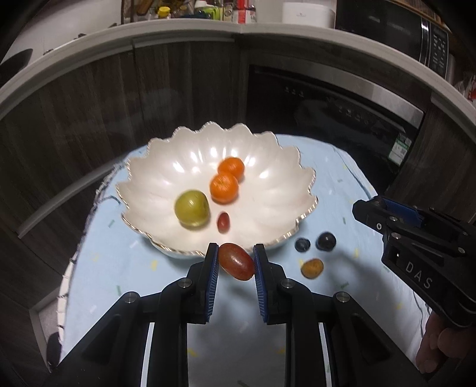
Planning a pinch grasp on the green fruit: how wide is it? 4.6 centimetres.
What is the longest dimension of the small red tomato at 235,261? 2.9 centimetres.
Is the white scalloped bowl or the small red tomato at 235,261 the nearer one? The small red tomato.
